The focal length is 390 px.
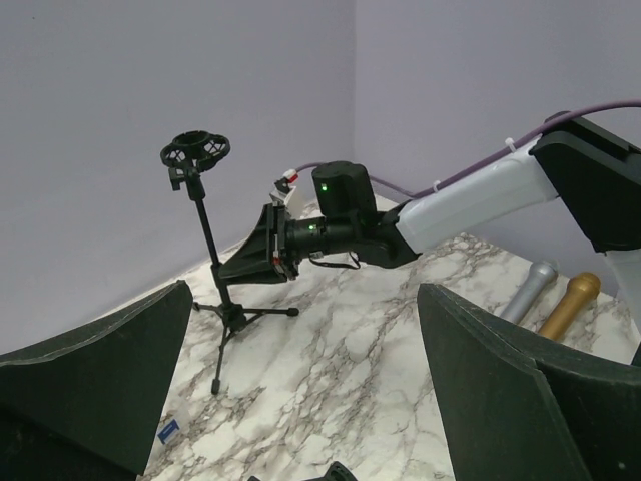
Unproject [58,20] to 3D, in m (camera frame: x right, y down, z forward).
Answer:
(-0.345, -0.293, 0.506)

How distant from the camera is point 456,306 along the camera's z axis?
0.376 ft

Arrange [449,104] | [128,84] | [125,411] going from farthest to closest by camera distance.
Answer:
[449,104]
[128,84]
[125,411]

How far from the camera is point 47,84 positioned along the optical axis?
52.5cm

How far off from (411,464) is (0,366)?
1.703 feet

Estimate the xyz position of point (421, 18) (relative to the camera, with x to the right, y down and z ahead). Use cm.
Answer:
(19.3, -44.7, 76.7)

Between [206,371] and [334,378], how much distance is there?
0.656ft

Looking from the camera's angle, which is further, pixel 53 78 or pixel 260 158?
pixel 260 158

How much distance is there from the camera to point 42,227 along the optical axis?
593 millimetres

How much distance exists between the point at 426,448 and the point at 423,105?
2.199 feet

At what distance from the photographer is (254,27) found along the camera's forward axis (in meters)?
0.705

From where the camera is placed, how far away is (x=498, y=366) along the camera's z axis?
0.082 m

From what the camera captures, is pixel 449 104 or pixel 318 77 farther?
pixel 318 77

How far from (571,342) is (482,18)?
1.906ft

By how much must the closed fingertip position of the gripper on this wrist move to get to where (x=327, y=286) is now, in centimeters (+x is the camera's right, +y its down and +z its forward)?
(1.4, 6.0, 61.0)

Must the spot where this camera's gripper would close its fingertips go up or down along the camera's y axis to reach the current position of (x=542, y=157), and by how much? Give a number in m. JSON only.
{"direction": "up", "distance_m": 0.094}

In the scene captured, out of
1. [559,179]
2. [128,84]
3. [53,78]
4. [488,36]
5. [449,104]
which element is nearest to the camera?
[559,179]

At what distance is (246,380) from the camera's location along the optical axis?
597 mm

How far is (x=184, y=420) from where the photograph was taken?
0.549 m

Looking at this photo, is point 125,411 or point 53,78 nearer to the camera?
point 125,411

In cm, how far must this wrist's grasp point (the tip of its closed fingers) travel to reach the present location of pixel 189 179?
39.2

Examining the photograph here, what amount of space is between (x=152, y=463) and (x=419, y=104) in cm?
81.5

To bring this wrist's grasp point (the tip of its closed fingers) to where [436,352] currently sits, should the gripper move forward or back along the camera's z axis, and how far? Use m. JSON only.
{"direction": "back", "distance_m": 0.023}

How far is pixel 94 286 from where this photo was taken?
69.0 cm

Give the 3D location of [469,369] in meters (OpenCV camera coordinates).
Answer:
(0.037, 0.031, 0.099)

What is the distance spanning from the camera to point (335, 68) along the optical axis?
2.916 feet

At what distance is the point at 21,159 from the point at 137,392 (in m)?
0.590
